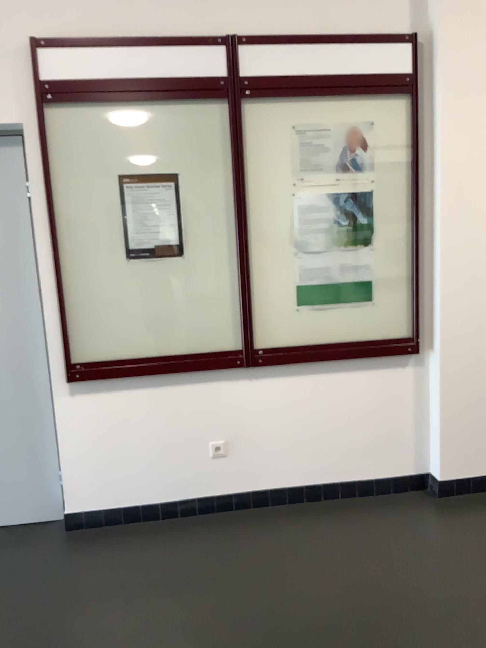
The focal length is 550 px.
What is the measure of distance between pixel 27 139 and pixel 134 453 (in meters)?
1.62

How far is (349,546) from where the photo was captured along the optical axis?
2543 mm

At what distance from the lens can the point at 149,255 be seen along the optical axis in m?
2.69

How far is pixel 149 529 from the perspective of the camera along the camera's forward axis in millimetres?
2781

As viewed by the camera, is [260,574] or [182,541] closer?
[260,574]

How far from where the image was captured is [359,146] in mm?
2730

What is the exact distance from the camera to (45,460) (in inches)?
114

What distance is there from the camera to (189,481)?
2902mm

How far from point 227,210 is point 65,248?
808mm

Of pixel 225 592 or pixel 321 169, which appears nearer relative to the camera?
pixel 225 592

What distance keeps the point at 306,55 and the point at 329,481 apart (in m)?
2.20

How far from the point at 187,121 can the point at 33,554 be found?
220cm

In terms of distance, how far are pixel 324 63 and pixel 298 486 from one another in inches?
85.9

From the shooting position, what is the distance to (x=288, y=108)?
8.75 ft

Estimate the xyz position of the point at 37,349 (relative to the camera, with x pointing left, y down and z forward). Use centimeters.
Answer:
(106, 14, 280)

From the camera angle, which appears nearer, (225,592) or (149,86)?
(225,592)

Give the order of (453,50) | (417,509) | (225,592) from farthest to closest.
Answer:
(417,509), (453,50), (225,592)

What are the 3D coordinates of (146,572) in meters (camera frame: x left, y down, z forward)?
(0.43, 1.12, 2.43)

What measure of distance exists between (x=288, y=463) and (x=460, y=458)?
3.09 feet

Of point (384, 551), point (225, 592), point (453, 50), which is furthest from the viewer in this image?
point (453, 50)

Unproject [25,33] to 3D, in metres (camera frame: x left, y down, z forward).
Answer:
(1.00, -1.32, 2.49)

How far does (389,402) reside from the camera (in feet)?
9.78

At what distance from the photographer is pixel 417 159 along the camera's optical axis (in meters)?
2.78
